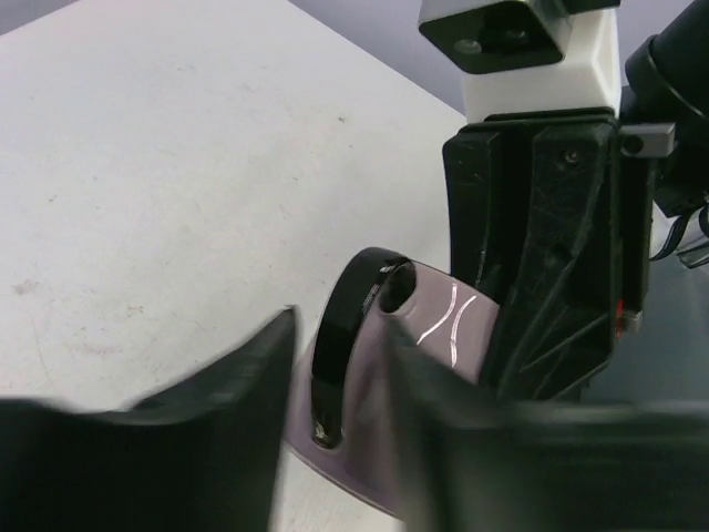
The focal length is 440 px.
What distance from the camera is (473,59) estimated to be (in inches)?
6.61

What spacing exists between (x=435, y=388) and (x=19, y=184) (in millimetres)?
523

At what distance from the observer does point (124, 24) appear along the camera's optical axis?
23.42 inches

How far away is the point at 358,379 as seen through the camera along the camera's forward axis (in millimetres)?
144

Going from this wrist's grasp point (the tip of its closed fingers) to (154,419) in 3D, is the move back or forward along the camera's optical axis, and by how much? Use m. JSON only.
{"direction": "back", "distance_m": 0.090}

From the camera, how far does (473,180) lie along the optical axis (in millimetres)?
174

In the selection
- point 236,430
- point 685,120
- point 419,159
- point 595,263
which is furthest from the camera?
point 419,159

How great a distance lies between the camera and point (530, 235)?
0.523 feet

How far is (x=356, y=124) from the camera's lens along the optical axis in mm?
655

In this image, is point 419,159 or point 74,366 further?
point 419,159

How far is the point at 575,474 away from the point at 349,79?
74.3 cm

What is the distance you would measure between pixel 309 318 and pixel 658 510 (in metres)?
0.462

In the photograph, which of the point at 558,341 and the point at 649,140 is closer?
the point at 649,140

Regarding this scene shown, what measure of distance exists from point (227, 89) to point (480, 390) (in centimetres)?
62.0

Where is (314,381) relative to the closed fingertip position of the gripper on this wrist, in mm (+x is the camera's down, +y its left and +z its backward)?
(20, 8, 5)

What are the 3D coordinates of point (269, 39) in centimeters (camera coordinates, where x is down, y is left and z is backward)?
(-36.4, 13.0, -68.1)

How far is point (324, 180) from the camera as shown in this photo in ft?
1.915

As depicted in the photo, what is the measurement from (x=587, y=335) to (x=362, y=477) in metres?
0.108

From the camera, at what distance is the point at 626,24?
594mm

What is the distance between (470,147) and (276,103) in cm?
51.1

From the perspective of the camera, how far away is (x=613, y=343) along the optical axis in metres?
0.179

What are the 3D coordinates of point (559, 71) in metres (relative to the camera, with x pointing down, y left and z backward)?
(-0.072, -0.075, -0.155)

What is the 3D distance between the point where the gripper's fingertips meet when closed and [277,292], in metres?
0.346

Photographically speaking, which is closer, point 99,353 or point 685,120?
point 685,120

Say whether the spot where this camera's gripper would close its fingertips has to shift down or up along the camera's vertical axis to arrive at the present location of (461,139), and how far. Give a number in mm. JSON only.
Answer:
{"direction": "up", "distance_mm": 70}

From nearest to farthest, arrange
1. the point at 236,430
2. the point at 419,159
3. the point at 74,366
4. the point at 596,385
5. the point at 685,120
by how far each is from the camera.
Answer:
1. the point at 236,430
2. the point at 685,120
3. the point at 74,366
4. the point at 596,385
5. the point at 419,159

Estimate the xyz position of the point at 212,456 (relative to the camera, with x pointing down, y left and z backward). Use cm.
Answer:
(2.8, 2.2, -6.6)
